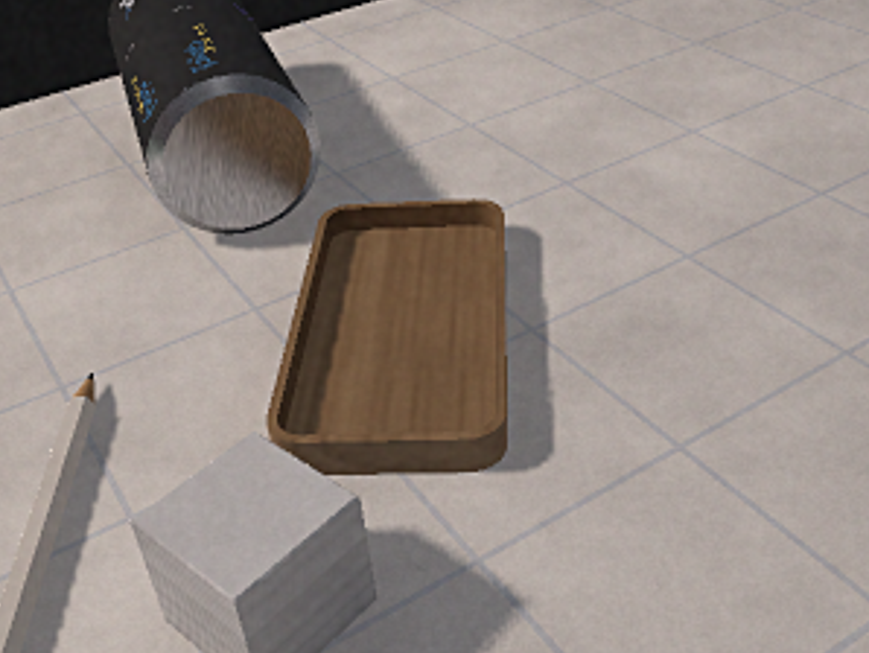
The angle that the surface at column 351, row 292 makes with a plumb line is 90 deg.
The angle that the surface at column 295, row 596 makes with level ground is 90 deg.
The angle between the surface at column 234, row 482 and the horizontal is 0 deg.
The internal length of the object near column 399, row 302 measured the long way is 4 inches.
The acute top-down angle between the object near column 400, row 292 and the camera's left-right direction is 87 deg.
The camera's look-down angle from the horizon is 37 deg.
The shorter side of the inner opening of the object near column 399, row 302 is 2 inches.
